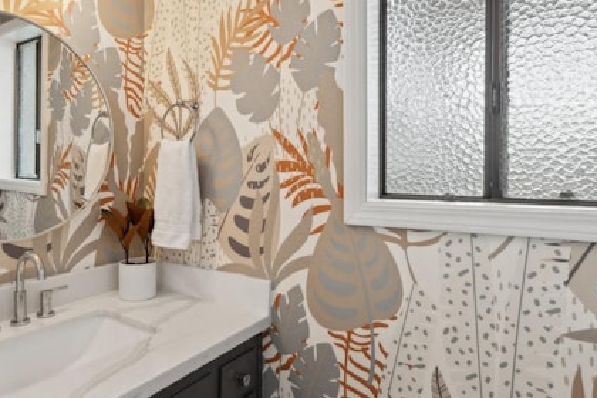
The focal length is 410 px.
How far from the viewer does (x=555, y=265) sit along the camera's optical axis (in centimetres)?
102

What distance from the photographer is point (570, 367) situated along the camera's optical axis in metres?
1.02

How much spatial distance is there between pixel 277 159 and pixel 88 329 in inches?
31.5

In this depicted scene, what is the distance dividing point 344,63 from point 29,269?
1.16 metres

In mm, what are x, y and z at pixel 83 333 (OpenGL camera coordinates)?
(-671, -415, -1213)

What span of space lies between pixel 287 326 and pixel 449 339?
479 mm

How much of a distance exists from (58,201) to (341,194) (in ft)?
3.02

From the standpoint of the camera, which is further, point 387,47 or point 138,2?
point 138,2

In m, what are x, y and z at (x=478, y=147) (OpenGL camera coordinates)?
(0.49, 0.15, -1.17)

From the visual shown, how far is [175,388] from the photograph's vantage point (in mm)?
969

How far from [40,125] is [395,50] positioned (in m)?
1.14

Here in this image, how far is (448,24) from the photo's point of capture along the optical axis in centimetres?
119

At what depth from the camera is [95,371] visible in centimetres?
90

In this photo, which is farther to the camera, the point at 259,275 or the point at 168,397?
the point at 259,275

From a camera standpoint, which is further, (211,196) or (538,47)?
(211,196)

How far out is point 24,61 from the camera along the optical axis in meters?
1.17

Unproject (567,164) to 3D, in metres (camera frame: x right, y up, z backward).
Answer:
(0.66, 0.09, -1.08)

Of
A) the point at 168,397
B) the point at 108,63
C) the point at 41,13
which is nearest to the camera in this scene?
the point at 168,397

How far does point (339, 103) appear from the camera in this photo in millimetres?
1227

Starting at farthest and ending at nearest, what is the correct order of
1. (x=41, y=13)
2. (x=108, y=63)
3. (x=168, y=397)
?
(x=108, y=63)
(x=41, y=13)
(x=168, y=397)

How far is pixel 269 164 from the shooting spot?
133cm

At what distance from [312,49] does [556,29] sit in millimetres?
631

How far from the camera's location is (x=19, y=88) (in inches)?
45.8
